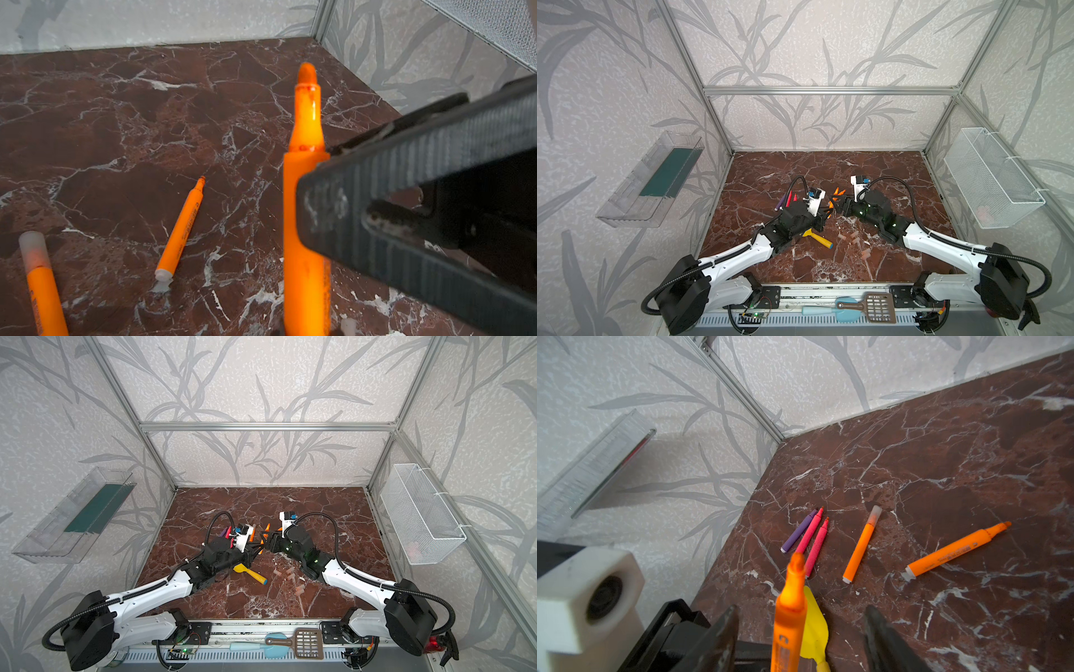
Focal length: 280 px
distance camera the orange pen at (306, 296)
I need it in mm.

It's roughly 80 millimetres from the lens.

In terms of distance to the camera, which is greater: the spot at pixel (105, 134) or the spot at pixel (190, 18)?

The more distant is the spot at pixel (190, 18).

Would you say the spot at pixel (206, 301) sits under 370 millimetres away from the camera? Yes or no?

yes

Is it more than 590 millimetres from the camera to the spot at pixel (64, 255)? Yes or no?

no

Please report the distance between the lens and the spot at pixel (349, 314). I need it in mm.

Approximately 282 millimetres.

What distance separates the spot at pixel (46, 143) from the camera in mm?

348 millimetres.

Please tell me the depth of the spot at pixel (69, 208) as seen from the camera. I need it in mm.

It's about 304 millimetres away.

